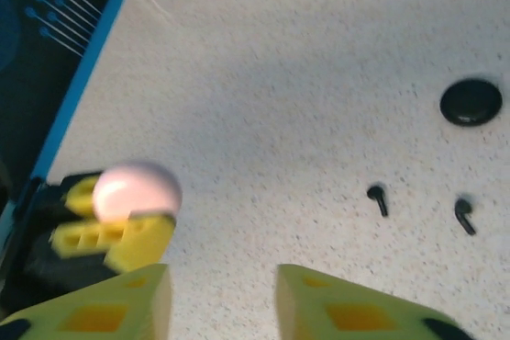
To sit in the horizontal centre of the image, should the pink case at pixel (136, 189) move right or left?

Right

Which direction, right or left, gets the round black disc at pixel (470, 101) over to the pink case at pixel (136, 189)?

Left

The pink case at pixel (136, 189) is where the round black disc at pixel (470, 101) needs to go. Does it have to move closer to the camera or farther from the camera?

Closer

